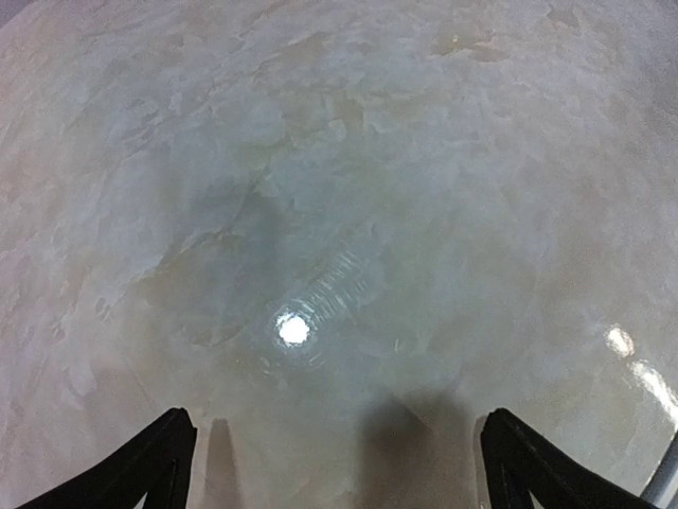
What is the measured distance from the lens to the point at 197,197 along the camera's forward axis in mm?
146

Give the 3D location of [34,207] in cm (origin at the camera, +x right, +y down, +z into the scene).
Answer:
(-16.7, -2.3, 15.0)

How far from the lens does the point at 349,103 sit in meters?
0.163

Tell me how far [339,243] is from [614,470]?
149 millimetres

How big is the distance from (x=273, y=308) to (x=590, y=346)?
0.126 meters

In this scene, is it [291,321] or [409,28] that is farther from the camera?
[409,28]

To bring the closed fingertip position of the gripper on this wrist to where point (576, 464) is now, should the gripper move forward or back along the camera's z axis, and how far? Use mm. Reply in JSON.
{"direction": "back", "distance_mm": 35}

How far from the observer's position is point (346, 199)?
0.143 meters

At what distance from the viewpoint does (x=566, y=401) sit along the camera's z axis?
109mm

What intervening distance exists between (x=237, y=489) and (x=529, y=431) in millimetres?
95

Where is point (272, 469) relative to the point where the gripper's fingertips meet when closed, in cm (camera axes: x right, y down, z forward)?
(-2.2, 2.2, 1.4)

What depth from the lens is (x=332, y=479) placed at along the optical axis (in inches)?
4.11

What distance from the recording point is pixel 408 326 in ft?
0.405

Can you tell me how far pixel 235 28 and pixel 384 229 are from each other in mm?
164

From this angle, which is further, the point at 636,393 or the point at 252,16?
the point at 252,16

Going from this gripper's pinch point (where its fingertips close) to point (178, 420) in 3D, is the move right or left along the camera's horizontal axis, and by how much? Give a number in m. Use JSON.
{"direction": "left", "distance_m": 0.044}

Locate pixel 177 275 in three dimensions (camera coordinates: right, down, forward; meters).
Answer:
(-0.063, 0.010, 0.133)

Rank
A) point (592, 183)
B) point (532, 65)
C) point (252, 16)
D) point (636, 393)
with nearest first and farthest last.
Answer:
point (636, 393) → point (592, 183) → point (532, 65) → point (252, 16)

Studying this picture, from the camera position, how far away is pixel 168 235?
0.140 metres

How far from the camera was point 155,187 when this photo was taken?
0.149m

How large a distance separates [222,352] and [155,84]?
15.8 centimetres

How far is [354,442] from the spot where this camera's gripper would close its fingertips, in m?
0.021

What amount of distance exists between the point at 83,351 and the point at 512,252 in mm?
181

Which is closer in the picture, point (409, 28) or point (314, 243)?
point (314, 243)

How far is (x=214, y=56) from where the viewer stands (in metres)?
0.182

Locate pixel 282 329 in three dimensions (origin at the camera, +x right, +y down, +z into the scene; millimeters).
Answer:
(-19, 28, 125)

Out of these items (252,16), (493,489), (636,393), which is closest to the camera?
(493,489)
